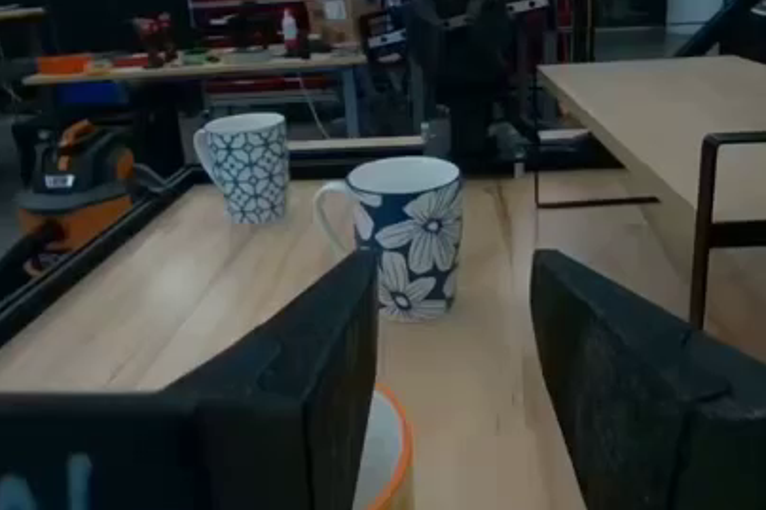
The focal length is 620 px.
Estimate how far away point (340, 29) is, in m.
2.942
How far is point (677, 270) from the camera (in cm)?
50.6
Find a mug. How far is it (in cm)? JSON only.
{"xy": [402, 188], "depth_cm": 43.3}
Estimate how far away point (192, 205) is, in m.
0.727
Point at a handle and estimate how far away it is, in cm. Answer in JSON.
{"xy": [336, 186], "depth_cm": 46.2}
